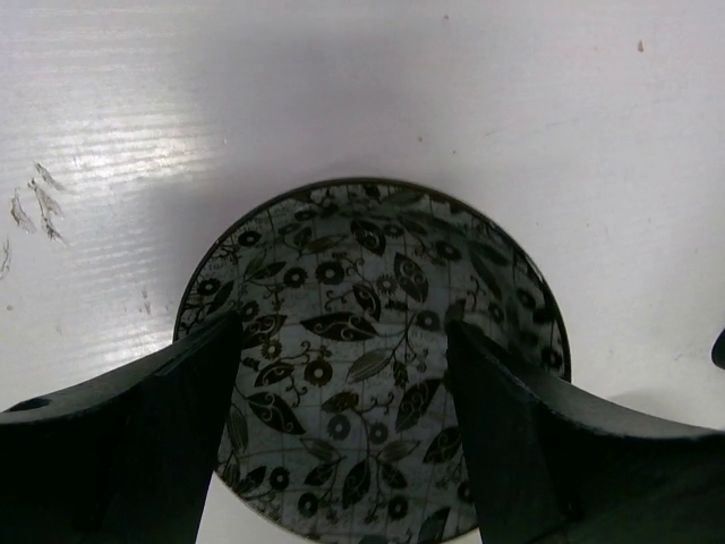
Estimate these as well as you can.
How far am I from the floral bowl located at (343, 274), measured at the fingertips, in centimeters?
2.3
